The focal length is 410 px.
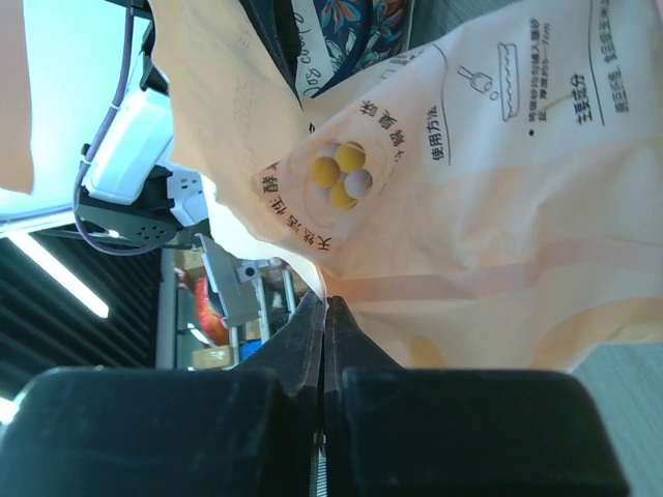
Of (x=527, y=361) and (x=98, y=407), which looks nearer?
(x=98, y=407)

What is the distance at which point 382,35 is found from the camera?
44.8 centimetres

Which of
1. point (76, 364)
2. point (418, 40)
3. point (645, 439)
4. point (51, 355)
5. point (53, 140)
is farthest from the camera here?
point (76, 364)

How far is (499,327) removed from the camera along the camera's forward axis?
0.15 meters

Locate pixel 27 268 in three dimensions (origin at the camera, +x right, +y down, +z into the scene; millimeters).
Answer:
(-2093, 141, 2748)

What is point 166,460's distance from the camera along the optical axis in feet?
0.10

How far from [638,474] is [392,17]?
45.8cm

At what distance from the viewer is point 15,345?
2.51 metres

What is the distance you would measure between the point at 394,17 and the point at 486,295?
397mm

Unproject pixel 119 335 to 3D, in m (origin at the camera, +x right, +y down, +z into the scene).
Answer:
(-1.910, 0.787, 3.604)

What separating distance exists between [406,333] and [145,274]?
14.618 feet

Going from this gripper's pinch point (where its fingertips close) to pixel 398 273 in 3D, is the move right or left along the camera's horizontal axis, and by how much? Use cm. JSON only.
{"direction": "right", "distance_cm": 2.7}

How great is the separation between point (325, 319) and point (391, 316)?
41mm

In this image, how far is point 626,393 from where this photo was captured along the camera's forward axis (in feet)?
0.86

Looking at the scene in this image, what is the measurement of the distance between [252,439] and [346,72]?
0.45m

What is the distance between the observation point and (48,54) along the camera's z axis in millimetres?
592

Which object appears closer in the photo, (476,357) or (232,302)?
(476,357)

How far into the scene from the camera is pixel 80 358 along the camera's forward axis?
309.0cm

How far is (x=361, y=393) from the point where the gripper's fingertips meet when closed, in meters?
0.12

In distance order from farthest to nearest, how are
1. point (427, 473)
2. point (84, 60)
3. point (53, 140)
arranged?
point (53, 140) > point (84, 60) > point (427, 473)

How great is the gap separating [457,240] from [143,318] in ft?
14.43

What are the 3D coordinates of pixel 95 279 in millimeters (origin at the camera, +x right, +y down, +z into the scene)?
(-2044, 266, 3468)

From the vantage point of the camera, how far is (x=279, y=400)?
4.2cm

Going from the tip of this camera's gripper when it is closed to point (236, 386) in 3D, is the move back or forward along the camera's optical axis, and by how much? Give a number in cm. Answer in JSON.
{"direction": "back", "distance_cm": 11.6}

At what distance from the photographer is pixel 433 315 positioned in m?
0.15

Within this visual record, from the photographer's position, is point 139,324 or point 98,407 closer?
point 98,407

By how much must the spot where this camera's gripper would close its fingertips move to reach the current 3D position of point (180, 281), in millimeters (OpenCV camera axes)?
(-1643, 339, 4226)
